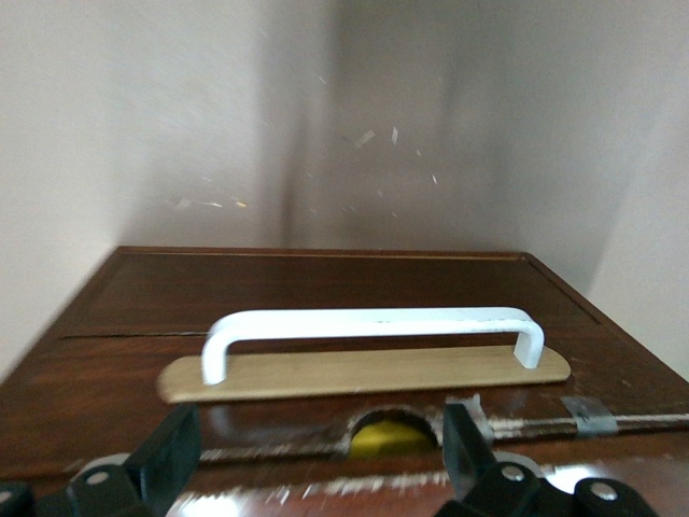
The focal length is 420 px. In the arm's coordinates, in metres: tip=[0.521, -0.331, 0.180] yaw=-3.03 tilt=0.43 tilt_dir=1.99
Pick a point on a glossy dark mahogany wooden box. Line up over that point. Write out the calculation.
Glossy dark mahogany wooden box: at (80, 401)
Spot straight below the gripper: (300, 228)
Error right in the picture ≈ -0.103 m
Error up in the picture ≈ -0.004 m
Picture right, in the arm's axes = (cos(yaw), sin(yaw)) = (cos(-3.03), sin(-3.03)) = (-0.994, -0.111)
Picture up, in the arm's axes = (-sin(yaw), cos(yaw)) = (0.111, -0.994)
Move = error right × picture right + error up × picture up = -0.103 × (-0.994, -0.111) + (-0.004) × (0.111, -0.994) = (0.102, 0.015) m
Goal = tip + move = (0.521, -0.331) + (0.102, 0.015) = (0.623, -0.316) m
Length of the move = √(0.102² + 0.015²) = 0.103 m
Lined up before moving (within 0.02 m)? 0.103 ≥ 0.02, so no
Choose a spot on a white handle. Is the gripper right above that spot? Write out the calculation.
White handle: at (244, 325)
Spot straight below the gripper: (300, 228)
Error right in the picture ≈ -0.030 m
Error up in the picture ≈ 0.022 m, after correcting for the viewing angle (in raw pixels, the point is below the landing spot)
Picture right, in the arm's axes = (cos(yaw), sin(yaw)) = (cos(-3.03), sin(-3.03)) = (-0.994, -0.111)
Picture up, in the arm's axes = (-sin(yaw), cos(yaw)) = (0.111, -0.994)
Move = error right × picture right + error up × picture up = -0.030 × (-0.994, -0.111) + 0.022 × (0.111, -0.994) = (0.032, -0.019) m
Goal = tip + move = (0.521, -0.331) + (0.032, -0.019) = (0.553, -0.350) m
Length of the move = √(0.032² + (-0.019)²) = 0.037 m
Lined up (within 0.02 m)? 0.037 ≥ 0.02, so no
